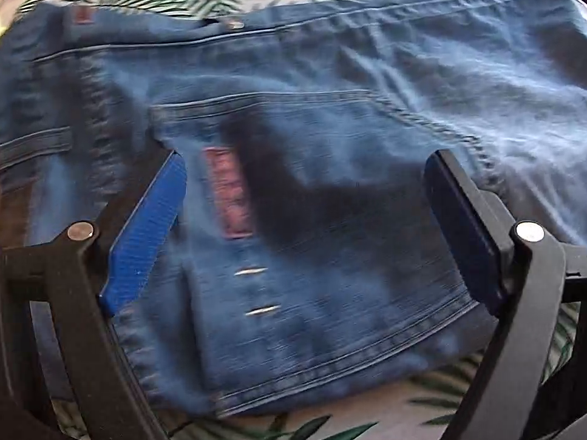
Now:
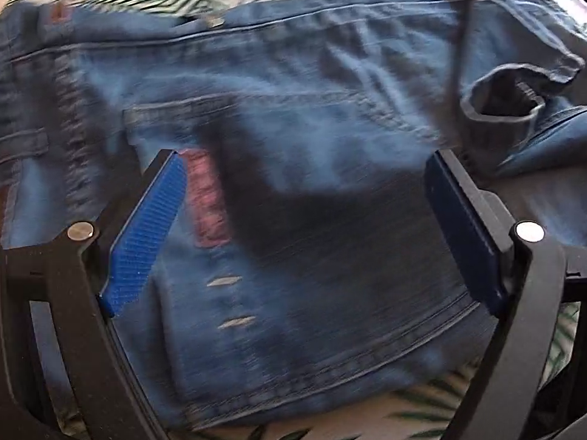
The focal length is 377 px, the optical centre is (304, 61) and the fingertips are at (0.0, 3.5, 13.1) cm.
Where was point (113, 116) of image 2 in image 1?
[138, 115]
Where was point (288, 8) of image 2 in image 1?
[304, 12]
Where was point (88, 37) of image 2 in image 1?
[113, 38]
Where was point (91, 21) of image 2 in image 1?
[115, 23]
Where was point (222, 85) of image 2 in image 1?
[244, 85]
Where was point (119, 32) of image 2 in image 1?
[143, 33]
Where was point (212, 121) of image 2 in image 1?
[236, 119]
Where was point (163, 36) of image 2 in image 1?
[186, 37]
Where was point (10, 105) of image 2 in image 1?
[33, 104]
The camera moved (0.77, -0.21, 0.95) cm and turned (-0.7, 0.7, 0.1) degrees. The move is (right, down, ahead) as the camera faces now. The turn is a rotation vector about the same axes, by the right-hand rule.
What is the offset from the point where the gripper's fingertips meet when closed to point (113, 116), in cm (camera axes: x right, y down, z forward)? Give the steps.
Match in image 1: (138, 115)
Lens distortion: too large to triangulate
Depth by eye ≈ 17.0 cm
Right of the camera ≈ -9.6 cm
Down from the camera ≈ 2.8 cm
Offset = (right, down, depth) - fingertips = (-9.6, 2.8, 17.0) - (0.0, 3.5, 13.1) = (-9.6, -0.7, 3.9) cm
Between the fingers? no
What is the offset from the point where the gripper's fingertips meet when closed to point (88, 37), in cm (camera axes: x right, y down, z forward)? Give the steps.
Match in image 1: (113, 38)
Lens distortion: too large to triangulate
Depth by eye ≈ 18.0 cm
Right of the camera ≈ -11.7 cm
Down from the camera ≈ -1.3 cm
Offset = (right, down, depth) - fingertips = (-11.7, -1.3, 18.0) - (0.0, 3.5, 13.1) = (-11.7, -4.8, 4.9) cm
Between the fingers? no
